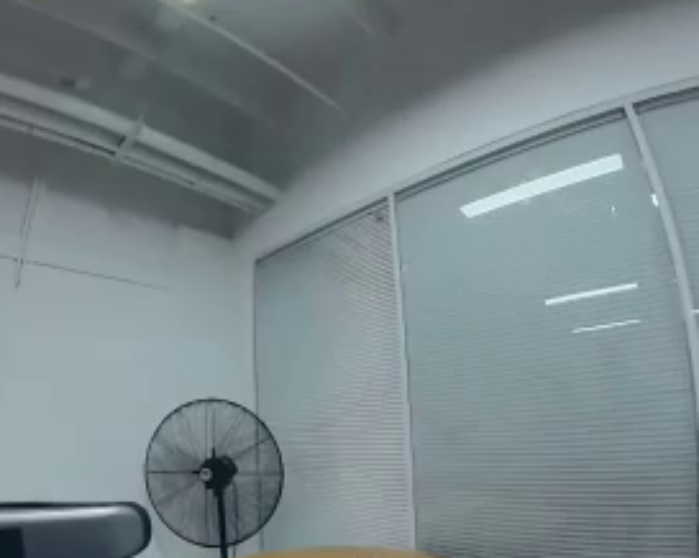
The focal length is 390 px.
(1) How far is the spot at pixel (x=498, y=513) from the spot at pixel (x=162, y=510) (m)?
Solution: 1.51 m
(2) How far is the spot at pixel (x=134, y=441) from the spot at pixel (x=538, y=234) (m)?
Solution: 2.13 m
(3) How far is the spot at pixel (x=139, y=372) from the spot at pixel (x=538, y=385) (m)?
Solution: 1.96 m
